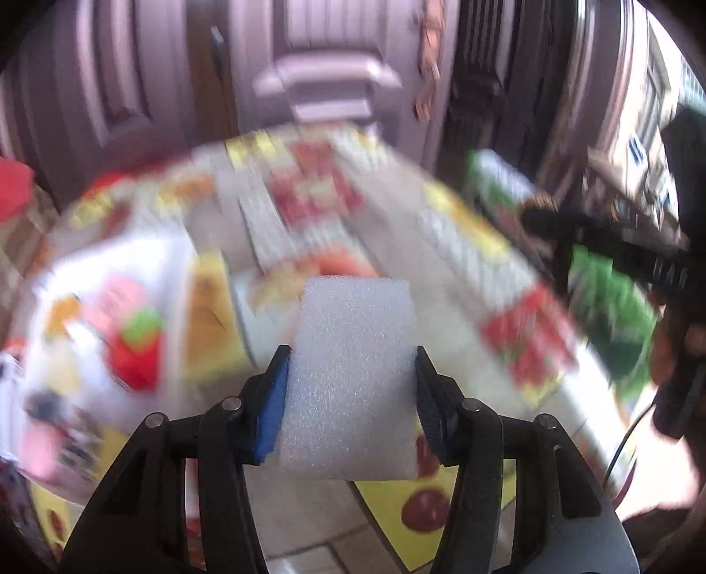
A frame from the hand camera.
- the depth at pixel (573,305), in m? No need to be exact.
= 0.37
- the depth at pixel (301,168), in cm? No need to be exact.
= 44
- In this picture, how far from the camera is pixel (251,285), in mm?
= 279
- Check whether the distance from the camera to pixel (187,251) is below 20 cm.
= No.
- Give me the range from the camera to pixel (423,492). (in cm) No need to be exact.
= 15
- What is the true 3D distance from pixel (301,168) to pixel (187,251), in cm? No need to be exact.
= 26
